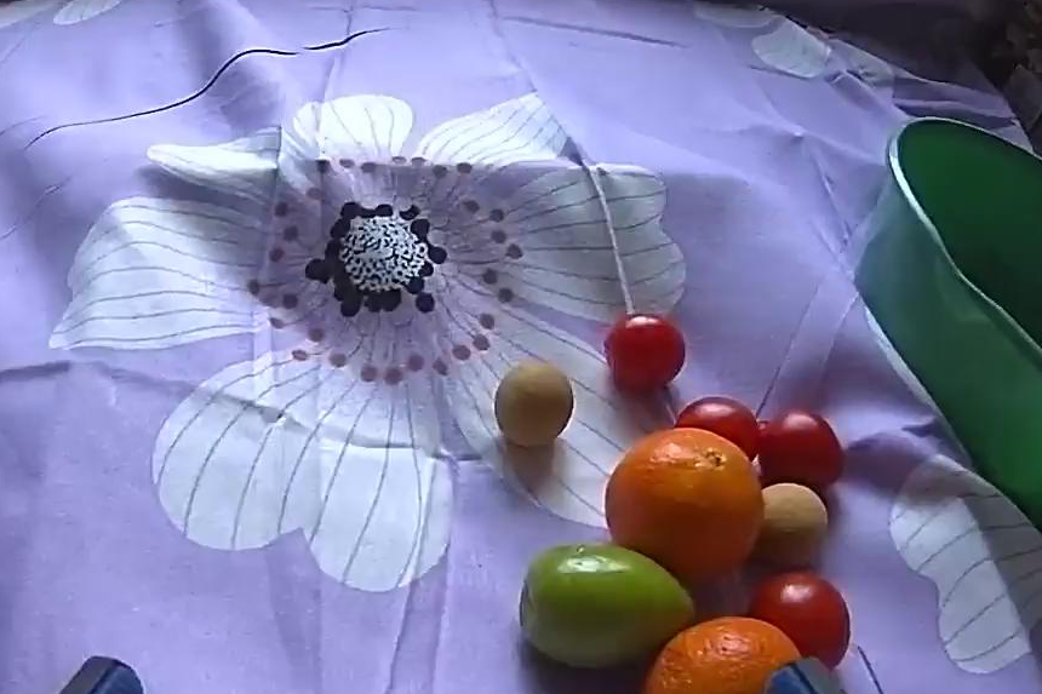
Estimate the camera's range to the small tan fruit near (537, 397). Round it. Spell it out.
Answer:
Twenty-three centimetres.
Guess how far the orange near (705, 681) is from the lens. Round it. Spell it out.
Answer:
Sixteen centimetres.
